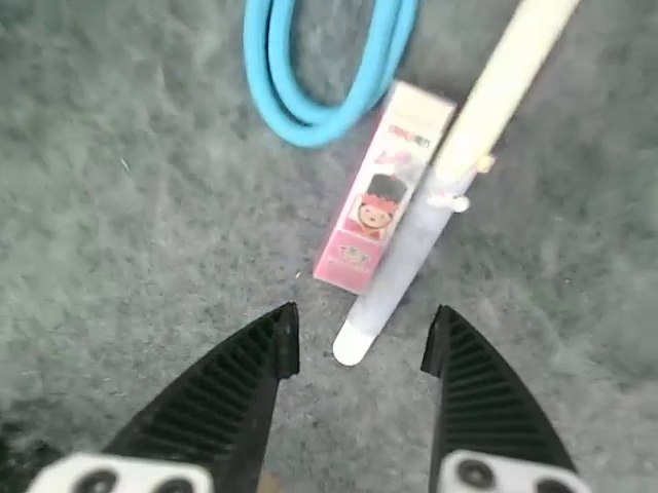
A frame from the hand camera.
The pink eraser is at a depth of 11.9 cm.
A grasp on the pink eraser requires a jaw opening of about 1.6 cm.
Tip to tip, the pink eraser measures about 5.8 cm.
